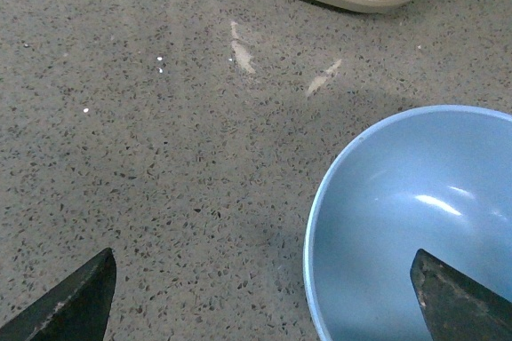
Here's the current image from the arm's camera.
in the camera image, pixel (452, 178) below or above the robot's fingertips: above
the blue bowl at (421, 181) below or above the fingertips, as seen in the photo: above
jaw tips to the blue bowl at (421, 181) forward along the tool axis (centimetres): 7.9
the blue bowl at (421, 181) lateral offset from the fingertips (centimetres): right: 9.0
